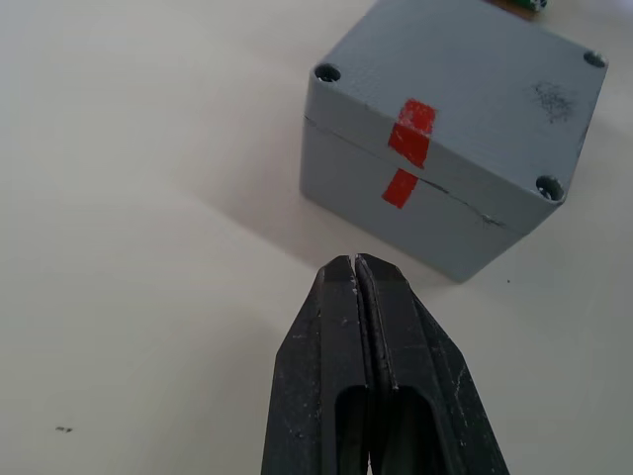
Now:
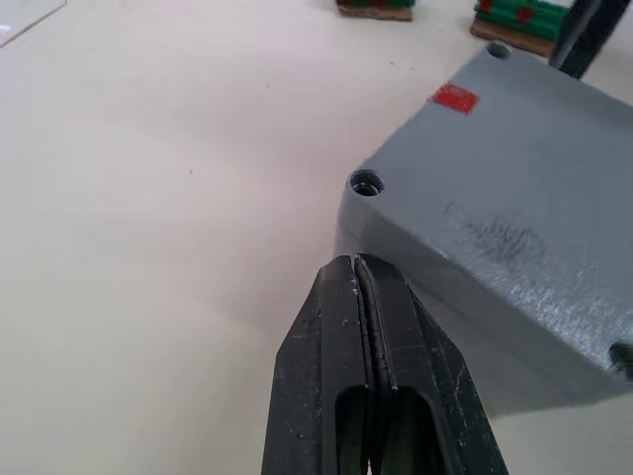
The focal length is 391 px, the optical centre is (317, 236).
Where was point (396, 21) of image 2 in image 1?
out of view
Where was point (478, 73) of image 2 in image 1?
out of view
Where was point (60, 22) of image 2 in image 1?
out of view
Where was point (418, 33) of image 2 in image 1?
out of view
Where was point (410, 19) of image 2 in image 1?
out of view
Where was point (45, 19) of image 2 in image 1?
out of view
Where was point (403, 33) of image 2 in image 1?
out of view
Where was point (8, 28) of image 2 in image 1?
out of view
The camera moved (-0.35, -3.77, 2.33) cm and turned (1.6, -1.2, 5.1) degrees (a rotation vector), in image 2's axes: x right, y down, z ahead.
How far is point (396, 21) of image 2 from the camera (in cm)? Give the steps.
Same point in image 1: out of view, so can't triangulate
Depth ≈ 21.6 cm
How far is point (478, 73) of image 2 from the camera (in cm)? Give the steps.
Same point in image 1: out of view, so can't triangulate
Depth ≈ 10.9 cm
